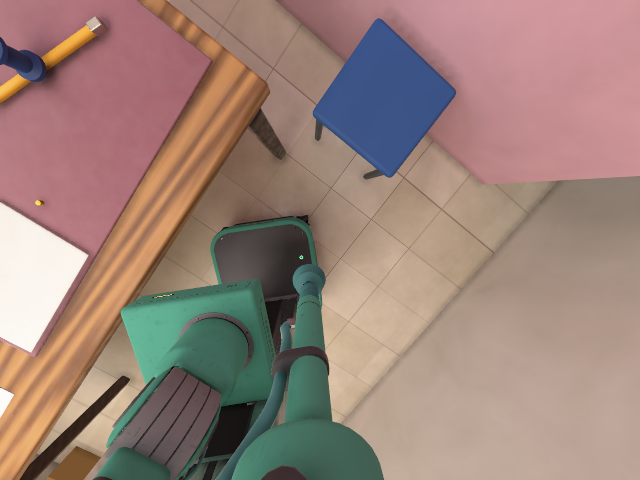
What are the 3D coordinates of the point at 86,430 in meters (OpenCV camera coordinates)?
(-1.596, 1.302, 1.557)

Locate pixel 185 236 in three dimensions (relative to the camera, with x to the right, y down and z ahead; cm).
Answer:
(-78.1, -2.0, 132.3)

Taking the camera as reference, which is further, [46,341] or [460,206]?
[460,206]

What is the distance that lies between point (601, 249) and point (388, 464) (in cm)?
140.7

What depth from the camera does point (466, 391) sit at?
3.507 ft

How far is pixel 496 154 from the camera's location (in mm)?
1032

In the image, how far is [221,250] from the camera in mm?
1083

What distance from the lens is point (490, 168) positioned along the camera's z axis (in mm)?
1151

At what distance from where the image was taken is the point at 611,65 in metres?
0.522

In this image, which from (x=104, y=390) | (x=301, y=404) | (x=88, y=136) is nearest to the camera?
(x=301, y=404)

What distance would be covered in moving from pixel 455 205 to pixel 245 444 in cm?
154.3

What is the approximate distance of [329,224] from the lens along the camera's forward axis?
134.3 cm

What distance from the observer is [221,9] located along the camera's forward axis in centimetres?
111.3

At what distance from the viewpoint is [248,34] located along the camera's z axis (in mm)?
1138

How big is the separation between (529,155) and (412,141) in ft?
1.665

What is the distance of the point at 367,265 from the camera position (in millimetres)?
1402

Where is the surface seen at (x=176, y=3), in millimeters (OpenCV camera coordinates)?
(-694, -1143, 1101)

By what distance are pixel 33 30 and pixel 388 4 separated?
36.76 inches

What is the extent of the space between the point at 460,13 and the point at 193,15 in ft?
3.974

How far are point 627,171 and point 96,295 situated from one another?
5.247 ft

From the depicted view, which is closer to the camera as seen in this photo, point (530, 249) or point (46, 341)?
point (46, 341)

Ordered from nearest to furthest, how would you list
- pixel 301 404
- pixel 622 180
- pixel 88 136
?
pixel 301 404
pixel 88 136
pixel 622 180
